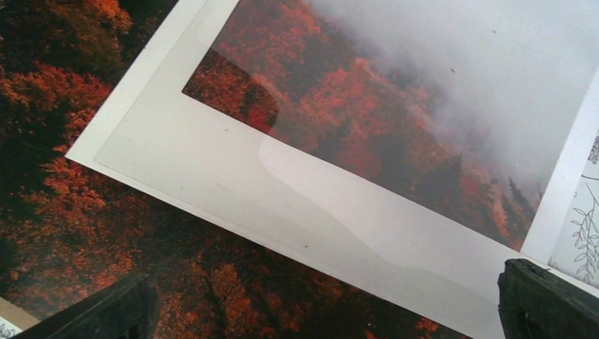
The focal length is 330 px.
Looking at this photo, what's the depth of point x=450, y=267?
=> around 0.164 m
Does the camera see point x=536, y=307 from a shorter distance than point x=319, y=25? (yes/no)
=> yes
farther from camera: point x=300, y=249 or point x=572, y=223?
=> point x=572, y=223
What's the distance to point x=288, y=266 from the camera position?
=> around 0.151 m
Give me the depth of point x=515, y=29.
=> around 0.218 m
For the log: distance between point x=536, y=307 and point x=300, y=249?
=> around 0.097 m
